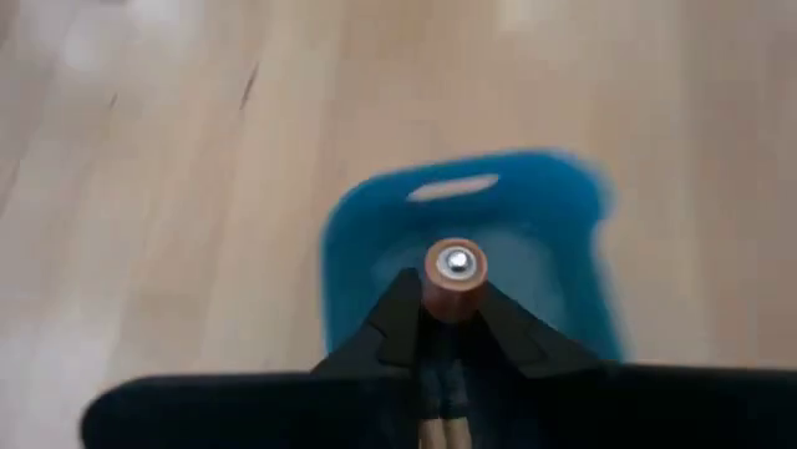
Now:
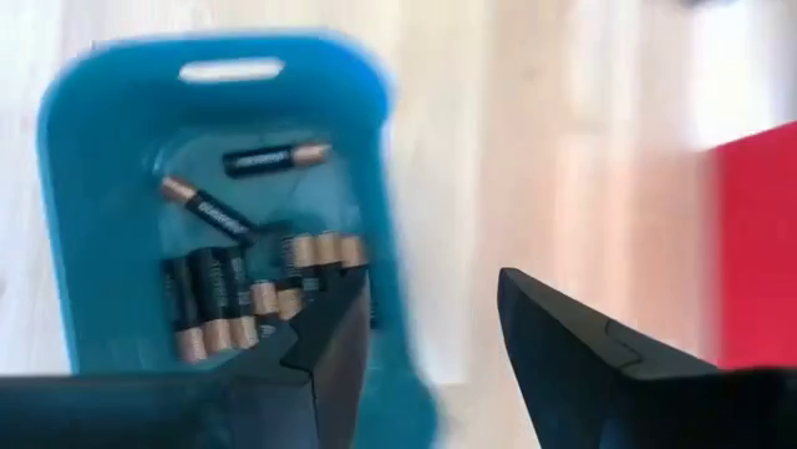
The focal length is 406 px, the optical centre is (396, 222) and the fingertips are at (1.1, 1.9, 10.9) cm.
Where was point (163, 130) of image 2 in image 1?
[389, 239]
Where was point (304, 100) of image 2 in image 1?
[512, 203]
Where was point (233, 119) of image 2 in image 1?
[445, 224]
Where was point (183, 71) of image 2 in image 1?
[413, 193]
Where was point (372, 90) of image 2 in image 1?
[586, 193]
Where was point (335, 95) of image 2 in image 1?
[545, 197]
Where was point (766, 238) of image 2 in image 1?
out of view
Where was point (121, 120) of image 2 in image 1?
[362, 233]
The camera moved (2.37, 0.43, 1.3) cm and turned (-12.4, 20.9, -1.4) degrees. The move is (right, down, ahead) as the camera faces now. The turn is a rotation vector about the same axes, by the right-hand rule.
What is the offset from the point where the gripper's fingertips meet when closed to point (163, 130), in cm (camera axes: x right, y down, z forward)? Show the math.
Same point in image 1: (389, 239)
Lens distortion: small
With the camera's turn undone = (389, 239) rotated by (12.4, -20.9, 1.4) degrees = (232, 145)
Shift in x = 232 - 163 = 69 px
Pixels from centre = 232 - 396 = -164 px
Depth = (focal length * move right - pixels from centre * move ahead) / shift = (406 * 2.37 - (-164) * 1.3) / 69 = (962.22 - (-213.2)) / 69 = 1175.42 / 69 = 17.0 cm
Right of the camera = (x - centre x) * depth / focal length = (163 - 396) * 17.0 / 406 = -9.8 cm
Down from the camera = (y - centre y) * depth / focal length = (130 - 222) * 17.0 / 406 = -3.9 cm
From the fingertips = (right, down, depth) - fingertips = (-9.8, -3.9, 17.0) - (1.1, 1.9, 10.9) = (-10.9, -5.8, 6.1) cm
Between the fingers? no
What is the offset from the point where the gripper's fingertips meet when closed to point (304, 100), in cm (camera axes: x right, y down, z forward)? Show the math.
Same point in image 1: (512, 203)
Lens distortion: small
With the camera's turn undone = (512, 203) rotated by (12.4, -20.9, 1.4) degrees = (363, 115)
Shift in x = 363 - 304 = 59 px
Pixels from centre = 363 - 396 = -33 px
Depth = (focal length * move right - pixels from centre * move ahead) / shift = (406 * 2.37 - (-33) * 1.3) / 59 = (962.22 - (-42.9)) / 59 = 1005.12 / 59 = 17.0 cm
Right of the camera = (x - centre x) * depth / focal length = (304 - 396) * 17.0 / 406 = -3.9 cm
Down from the camera = (y - centre y) * depth / focal length = (100 - 222) * 17.0 / 406 = -5.1 cm
From the fingertips = (right, down, depth) - fingertips = (-3.9, -5.1, 17.0) - (1.1, 1.9, 10.9) = (-5.0, -7.0, 6.1) cm
Between the fingers? no
